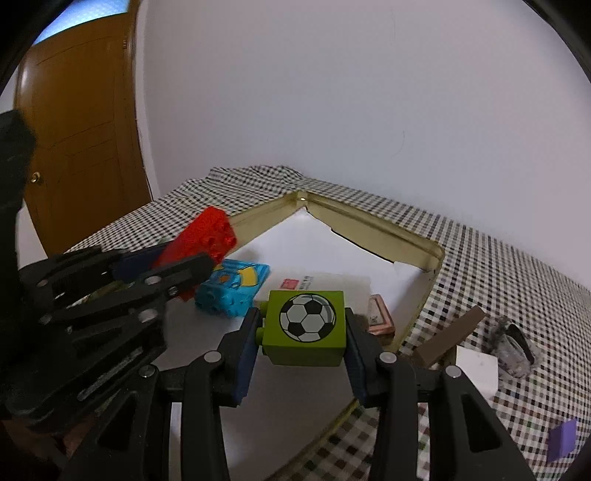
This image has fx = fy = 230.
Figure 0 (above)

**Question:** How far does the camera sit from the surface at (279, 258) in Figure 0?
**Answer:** About 11.4 inches

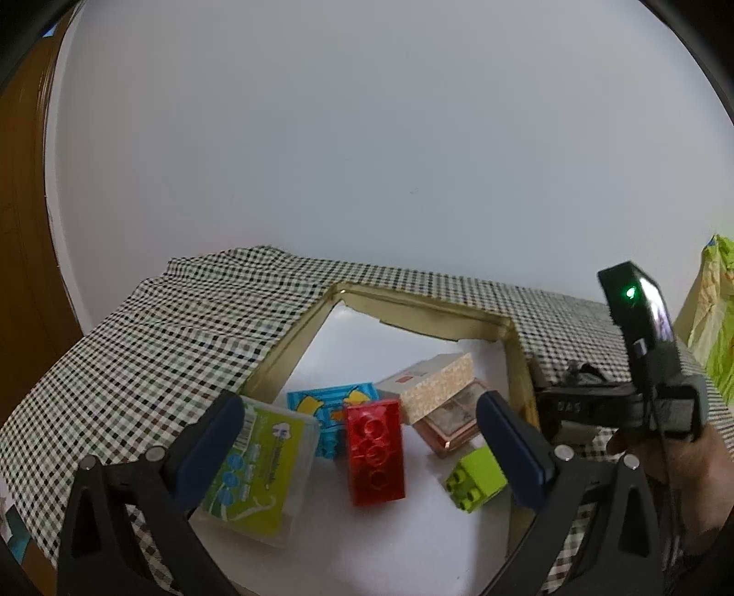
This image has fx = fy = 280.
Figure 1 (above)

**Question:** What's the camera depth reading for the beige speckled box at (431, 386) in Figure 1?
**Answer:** About 6.8 inches

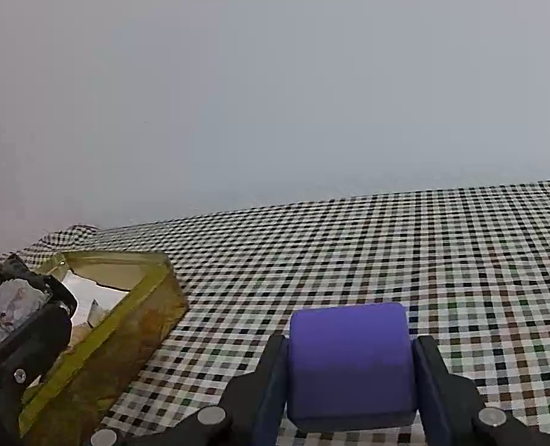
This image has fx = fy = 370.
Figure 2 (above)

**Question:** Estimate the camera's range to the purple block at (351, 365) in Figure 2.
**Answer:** About 4.1 inches

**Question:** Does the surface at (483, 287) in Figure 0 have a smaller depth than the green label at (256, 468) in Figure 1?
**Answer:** No

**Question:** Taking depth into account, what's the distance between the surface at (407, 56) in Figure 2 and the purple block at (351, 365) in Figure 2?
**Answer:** About 15.2 inches

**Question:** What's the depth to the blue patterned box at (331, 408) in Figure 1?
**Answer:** About 6.5 inches

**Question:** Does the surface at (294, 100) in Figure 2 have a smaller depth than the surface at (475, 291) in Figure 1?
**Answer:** No

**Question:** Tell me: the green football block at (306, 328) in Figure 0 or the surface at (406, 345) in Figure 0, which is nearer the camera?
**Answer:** The green football block at (306, 328) in Figure 0

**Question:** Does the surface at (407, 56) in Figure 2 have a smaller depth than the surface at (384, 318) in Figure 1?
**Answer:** No

